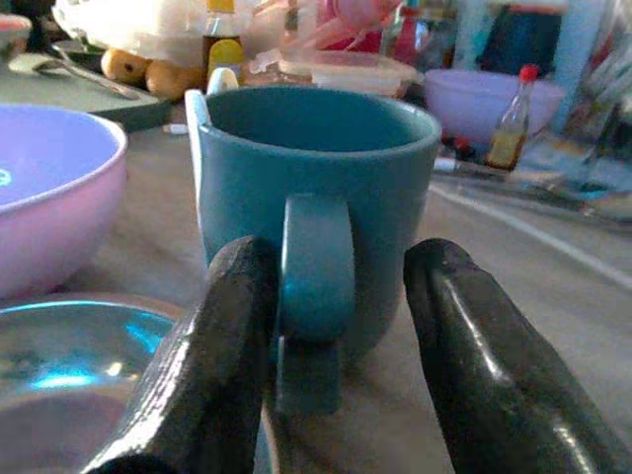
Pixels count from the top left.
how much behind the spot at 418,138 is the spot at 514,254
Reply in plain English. Roughly 7.5cm.
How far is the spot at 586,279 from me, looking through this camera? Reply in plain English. The depth is 20.8cm.
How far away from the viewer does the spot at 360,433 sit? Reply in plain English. Somewhere near 12.1cm.
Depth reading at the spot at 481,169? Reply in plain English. Its depth is about 31.7cm.
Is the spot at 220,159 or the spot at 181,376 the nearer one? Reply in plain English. The spot at 181,376, it seems.
